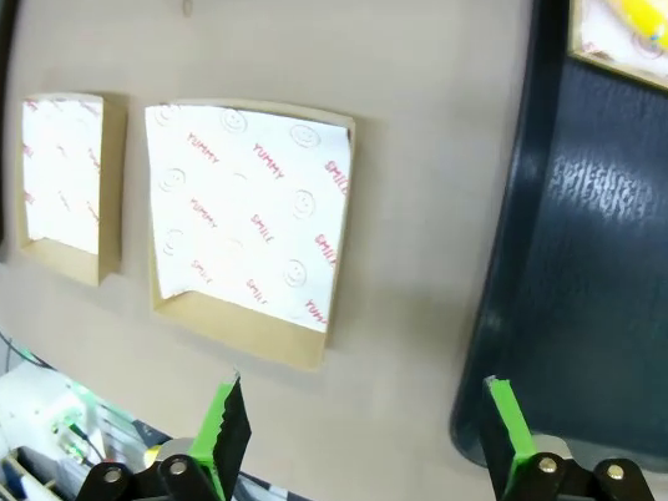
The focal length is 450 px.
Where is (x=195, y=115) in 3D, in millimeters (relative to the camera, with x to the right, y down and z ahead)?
(-83, -80, 253)

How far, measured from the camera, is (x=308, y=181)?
0.258 meters

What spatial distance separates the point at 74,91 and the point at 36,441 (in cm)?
57.1

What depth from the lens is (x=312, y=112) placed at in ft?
0.821

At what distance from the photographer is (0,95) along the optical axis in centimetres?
37.0

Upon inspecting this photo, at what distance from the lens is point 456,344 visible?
249mm

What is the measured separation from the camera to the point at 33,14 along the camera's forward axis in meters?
0.336

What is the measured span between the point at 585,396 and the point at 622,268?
7.8cm

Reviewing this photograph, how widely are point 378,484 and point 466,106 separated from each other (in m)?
0.254

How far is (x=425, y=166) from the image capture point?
234 mm

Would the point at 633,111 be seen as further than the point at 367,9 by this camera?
No

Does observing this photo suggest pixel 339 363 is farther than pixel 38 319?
No

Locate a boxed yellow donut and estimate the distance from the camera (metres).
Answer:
(664, 11), 0.137 metres

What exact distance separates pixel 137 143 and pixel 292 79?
13.4 centimetres

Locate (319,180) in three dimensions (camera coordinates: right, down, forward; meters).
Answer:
(-0.008, -0.040, 0.255)

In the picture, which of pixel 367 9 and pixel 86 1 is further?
pixel 86 1

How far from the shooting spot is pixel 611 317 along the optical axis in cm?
20.7

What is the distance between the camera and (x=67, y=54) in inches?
12.66
